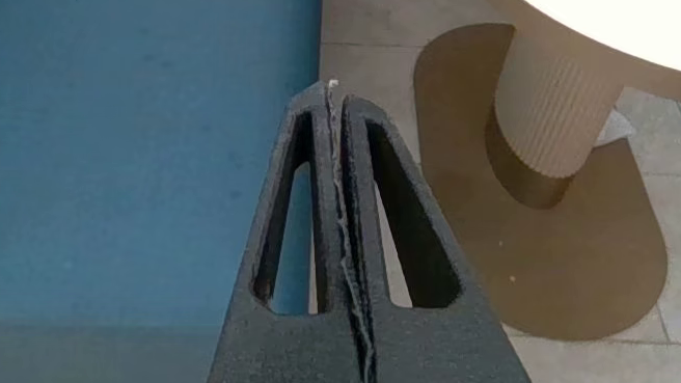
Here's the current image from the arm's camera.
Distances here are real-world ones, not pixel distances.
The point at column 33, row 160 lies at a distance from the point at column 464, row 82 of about 100.4 cm.
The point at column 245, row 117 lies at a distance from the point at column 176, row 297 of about 20.9 cm.
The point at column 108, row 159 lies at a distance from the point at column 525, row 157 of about 74.0 cm.
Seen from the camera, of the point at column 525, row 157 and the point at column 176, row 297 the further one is the point at column 525, row 157.
